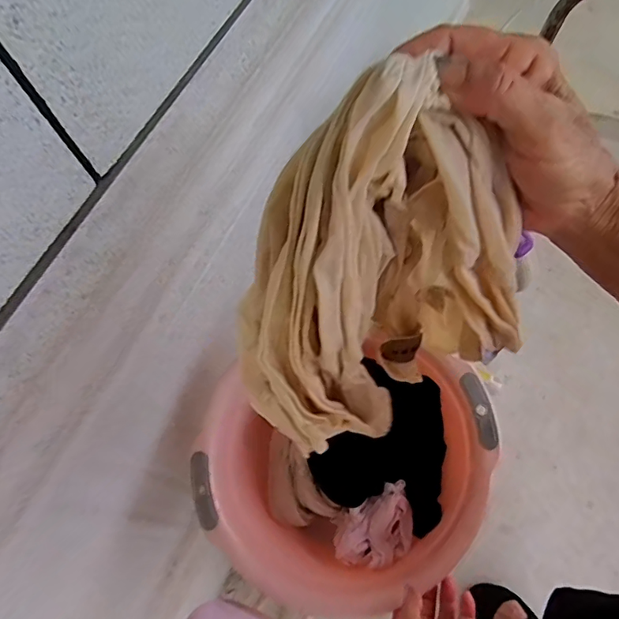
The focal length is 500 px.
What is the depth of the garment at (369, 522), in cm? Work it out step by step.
Opposite edges: (385, 483), (385, 566)
Physical size ≈ 9.4 cm
Apparent size = 566 - 483 = 83 px
Depth = focal length * physical size / apparent size = 500 * 9.4 / 83 = 56.6 cm
